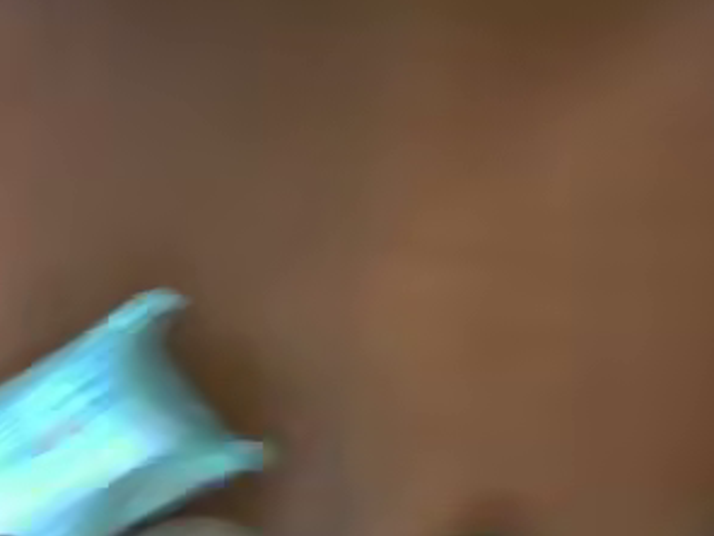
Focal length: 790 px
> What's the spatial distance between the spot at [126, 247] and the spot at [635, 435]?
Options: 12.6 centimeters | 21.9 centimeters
21.9 centimeters
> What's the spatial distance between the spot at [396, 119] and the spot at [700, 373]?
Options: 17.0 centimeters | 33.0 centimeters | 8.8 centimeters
17.0 centimeters
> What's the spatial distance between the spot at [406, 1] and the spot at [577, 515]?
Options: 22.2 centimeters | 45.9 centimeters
22.2 centimeters
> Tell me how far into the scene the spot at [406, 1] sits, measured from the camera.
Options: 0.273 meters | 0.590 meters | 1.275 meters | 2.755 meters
0.273 meters
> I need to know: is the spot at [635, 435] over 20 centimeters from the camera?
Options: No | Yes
Yes
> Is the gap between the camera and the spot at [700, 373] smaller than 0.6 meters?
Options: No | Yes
Yes
